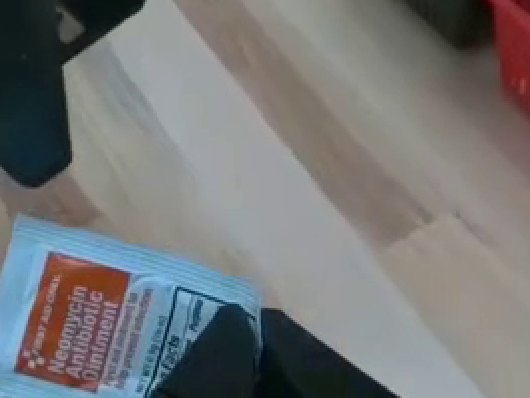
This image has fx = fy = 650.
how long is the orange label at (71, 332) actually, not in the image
Roughly 0.8 inches.
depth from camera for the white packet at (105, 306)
I'd say 4.3 inches.
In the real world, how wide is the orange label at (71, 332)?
Maybe 0.6 inches.
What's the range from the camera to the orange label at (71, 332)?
4.3 inches.
